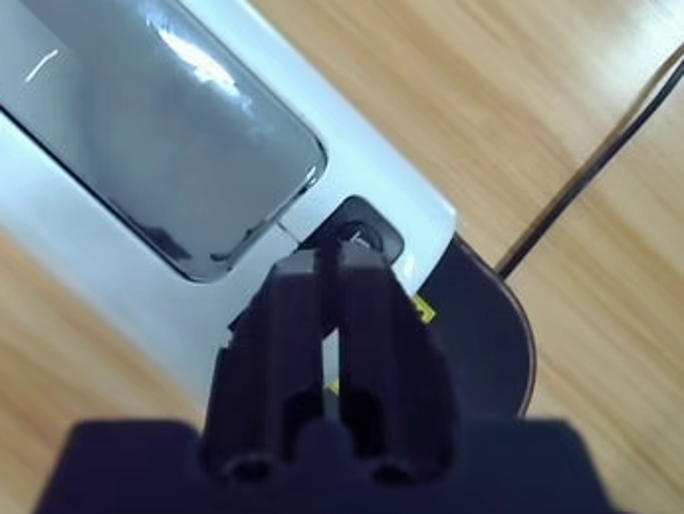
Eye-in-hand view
**Estimate the distance from the camera to the silver lid at (x=30, y=56).**
13.8 centimetres

**Is the spot at (x=415, y=124) farther from the camera than the spot at (x=36, y=147), or is it the other way around?**
the spot at (x=415, y=124)

**If you stretched a string from the spot at (x=48, y=157) straight to the spot at (x=353, y=209), how long would it be?**
7.5 centimetres

**depth from camera for the spot at (x=353, y=209)**
15.1 centimetres

**Who's closer to the camera, the spot at (x=605, y=237) or the spot at (x=48, y=157)?**
the spot at (x=48, y=157)

